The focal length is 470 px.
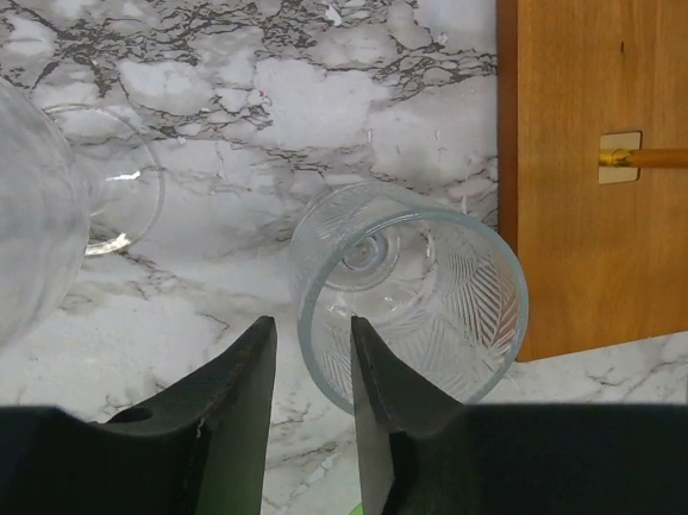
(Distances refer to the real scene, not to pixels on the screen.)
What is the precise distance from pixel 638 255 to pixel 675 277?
0.031 meters

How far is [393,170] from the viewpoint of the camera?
0.794 feet

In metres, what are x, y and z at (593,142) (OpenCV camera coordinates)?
(0.127, -0.059, 0.241)

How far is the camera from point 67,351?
0.734 feet

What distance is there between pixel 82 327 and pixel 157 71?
0.415ft

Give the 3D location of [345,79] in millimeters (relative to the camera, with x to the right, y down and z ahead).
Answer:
(1, -86, 228)

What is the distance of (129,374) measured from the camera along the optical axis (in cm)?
23.3

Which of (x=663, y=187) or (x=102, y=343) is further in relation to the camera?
(x=663, y=187)

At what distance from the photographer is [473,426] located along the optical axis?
3.3 centimetres

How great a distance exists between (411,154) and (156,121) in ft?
0.408

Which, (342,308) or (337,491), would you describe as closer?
(342,308)

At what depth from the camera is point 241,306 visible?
0.782 feet

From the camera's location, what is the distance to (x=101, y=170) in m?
0.212

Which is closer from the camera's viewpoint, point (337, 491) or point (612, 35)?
point (612, 35)

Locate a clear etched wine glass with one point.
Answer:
(408, 293)

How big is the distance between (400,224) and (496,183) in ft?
0.203

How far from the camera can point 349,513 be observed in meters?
0.278

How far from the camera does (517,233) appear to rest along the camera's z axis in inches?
9.59
